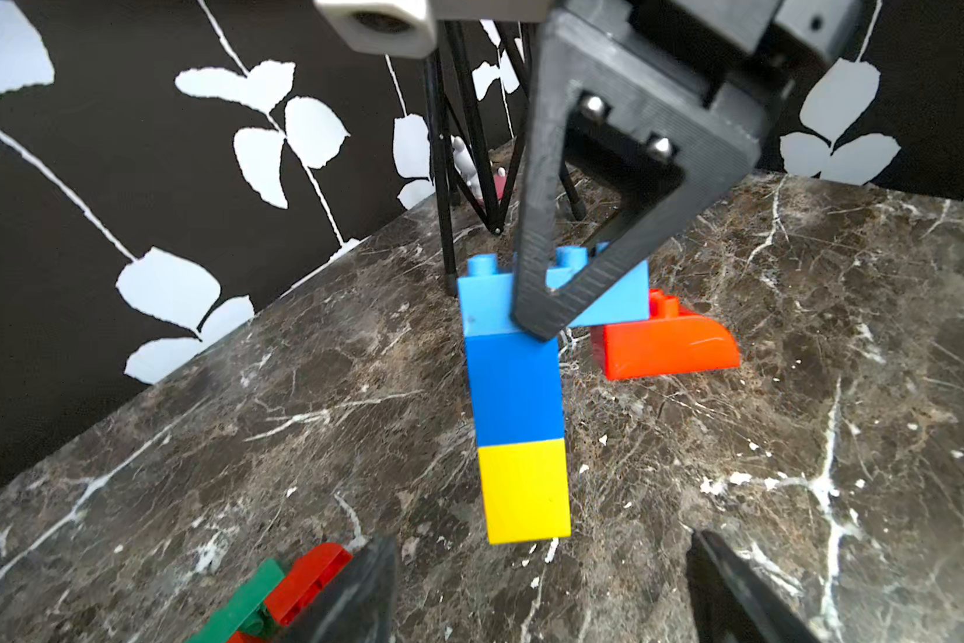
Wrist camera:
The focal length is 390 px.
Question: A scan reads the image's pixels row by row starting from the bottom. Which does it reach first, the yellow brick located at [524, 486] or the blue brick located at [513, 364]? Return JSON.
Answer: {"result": "the yellow brick"}

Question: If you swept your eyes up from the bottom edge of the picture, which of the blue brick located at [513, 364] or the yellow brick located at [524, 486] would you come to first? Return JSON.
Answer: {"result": "the yellow brick"}

